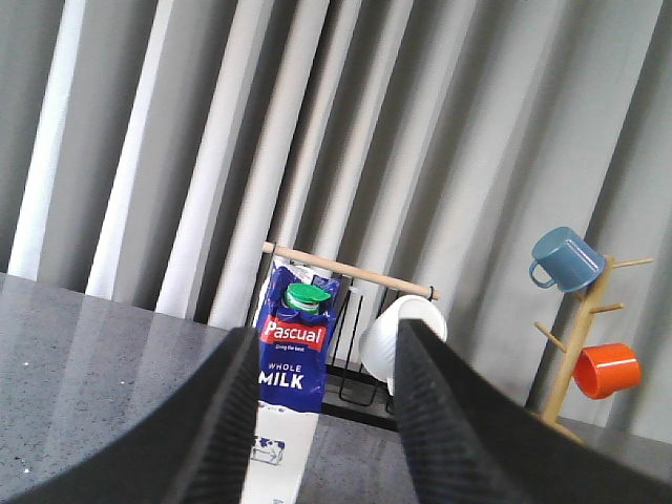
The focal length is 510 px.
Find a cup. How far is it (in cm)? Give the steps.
Pixel: (572, 265)
Opposite edges: (536, 243), (587, 285)
Apparent size = sqrt((587 - 536)**2 + (285 - 243)**2) = 66 px
True size ~ 9.2 cm
Depth = focal length * true size / apparent size = 510 * 9.2 / 66 = 71.1 cm
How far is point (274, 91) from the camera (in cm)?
79.5
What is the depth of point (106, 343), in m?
0.652
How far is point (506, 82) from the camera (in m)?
0.807
